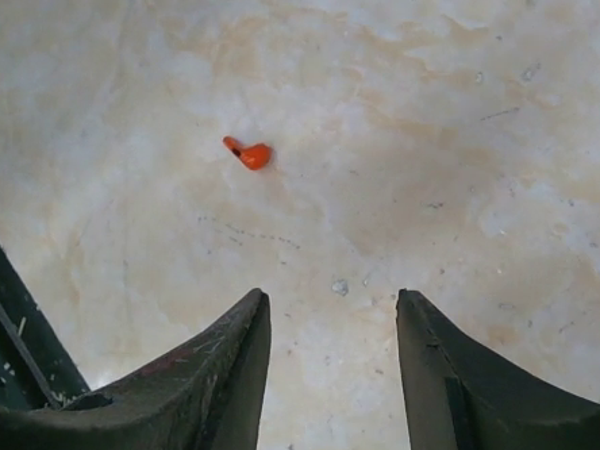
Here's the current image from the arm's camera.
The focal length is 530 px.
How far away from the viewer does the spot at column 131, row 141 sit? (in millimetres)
348 millimetres
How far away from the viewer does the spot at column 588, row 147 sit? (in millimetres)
238 millimetres
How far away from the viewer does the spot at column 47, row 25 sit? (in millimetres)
390 millimetres
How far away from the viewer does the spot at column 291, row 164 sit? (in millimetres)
301 millimetres
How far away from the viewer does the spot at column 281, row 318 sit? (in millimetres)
292 millimetres
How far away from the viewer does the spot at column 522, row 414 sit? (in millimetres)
63 millimetres
